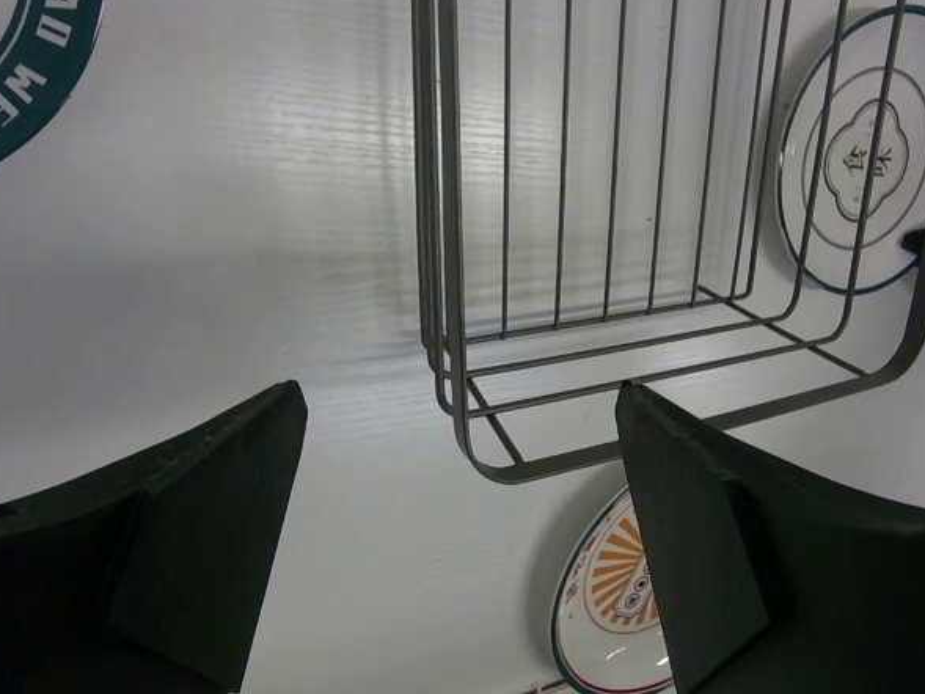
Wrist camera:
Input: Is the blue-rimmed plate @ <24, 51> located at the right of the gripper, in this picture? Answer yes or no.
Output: no
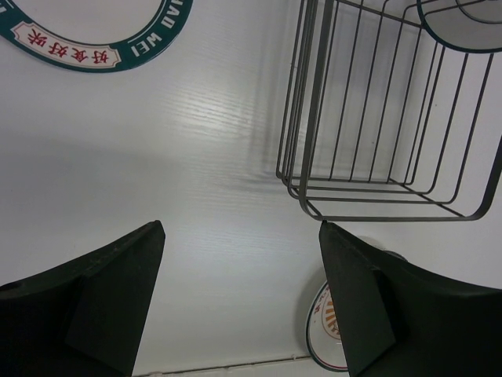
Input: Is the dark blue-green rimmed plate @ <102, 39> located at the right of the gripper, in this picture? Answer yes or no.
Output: no
